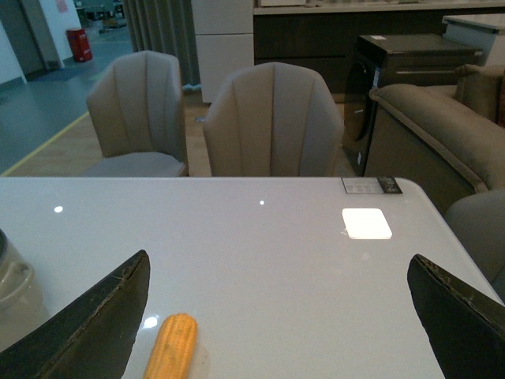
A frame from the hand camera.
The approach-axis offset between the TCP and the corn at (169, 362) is 140 mm.
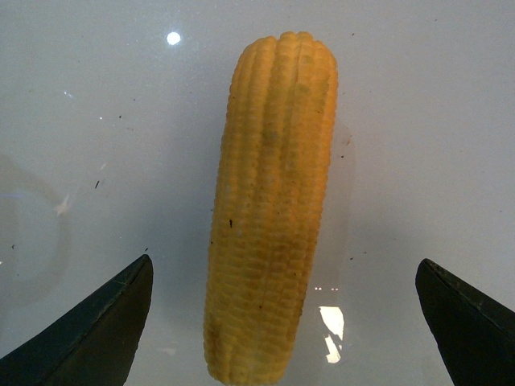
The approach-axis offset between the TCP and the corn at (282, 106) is 53 mm.
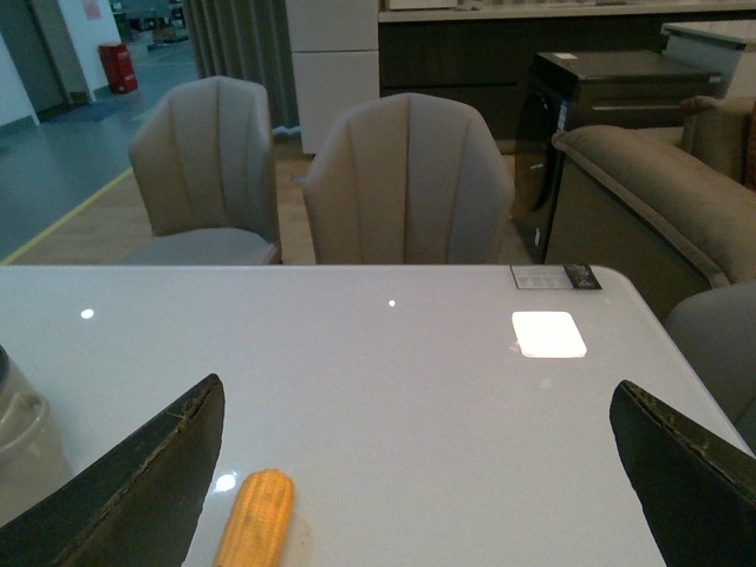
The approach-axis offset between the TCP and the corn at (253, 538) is 143 mm.
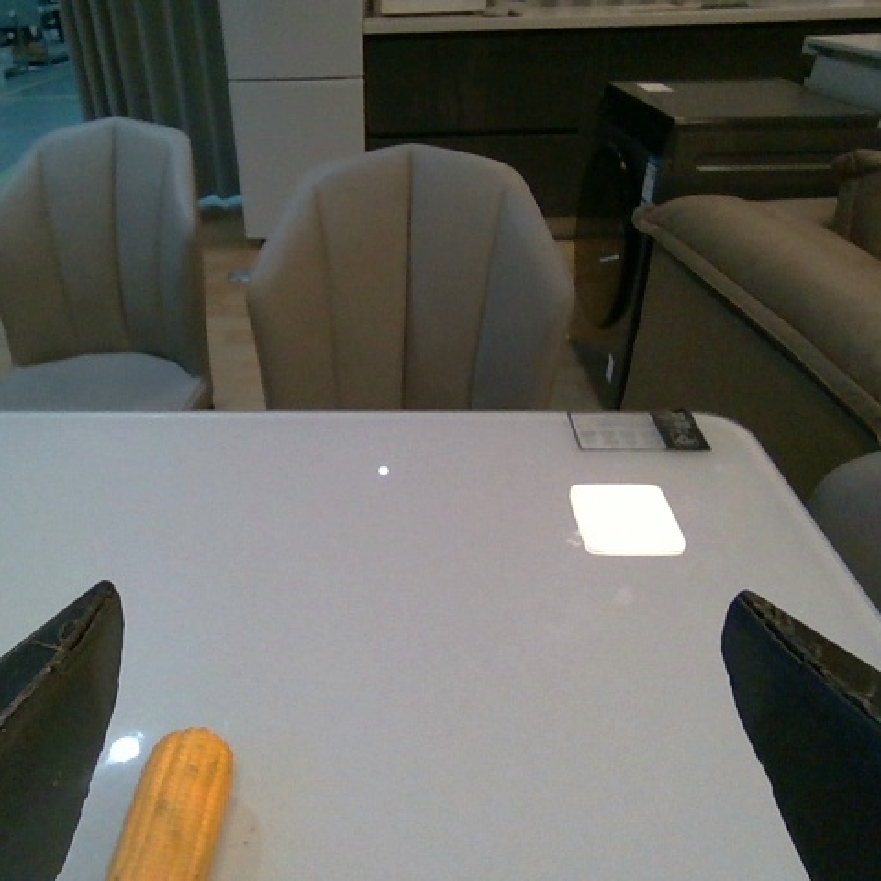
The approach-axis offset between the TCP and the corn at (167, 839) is 141 mm.
